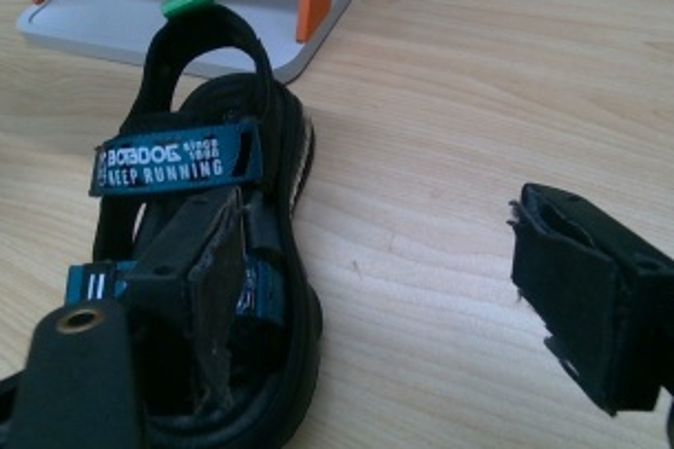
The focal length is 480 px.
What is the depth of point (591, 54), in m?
0.276
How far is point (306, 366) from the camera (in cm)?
16.8
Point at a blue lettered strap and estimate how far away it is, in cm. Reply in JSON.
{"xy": [208, 155], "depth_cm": 15.3}
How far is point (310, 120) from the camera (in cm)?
25.7
